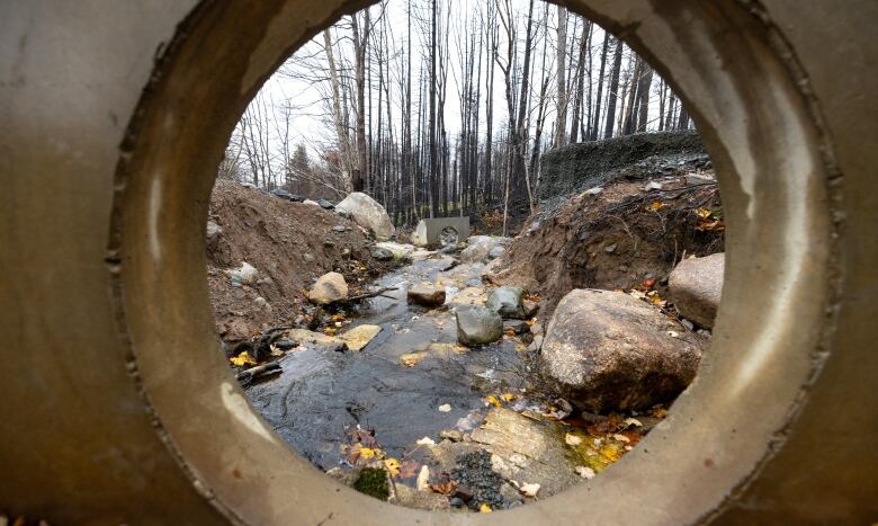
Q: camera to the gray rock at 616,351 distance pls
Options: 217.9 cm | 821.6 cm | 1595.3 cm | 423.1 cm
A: 217.9 cm
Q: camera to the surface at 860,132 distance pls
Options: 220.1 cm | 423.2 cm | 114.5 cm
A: 114.5 cm
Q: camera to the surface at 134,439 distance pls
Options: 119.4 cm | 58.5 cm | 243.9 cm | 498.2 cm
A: 119.4 cm
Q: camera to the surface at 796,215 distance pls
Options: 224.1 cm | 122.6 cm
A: 122.6 cm
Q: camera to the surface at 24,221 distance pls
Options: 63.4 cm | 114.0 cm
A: 114.0 cm
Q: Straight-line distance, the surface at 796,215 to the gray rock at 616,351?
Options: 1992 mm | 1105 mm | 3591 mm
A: 1105 mm
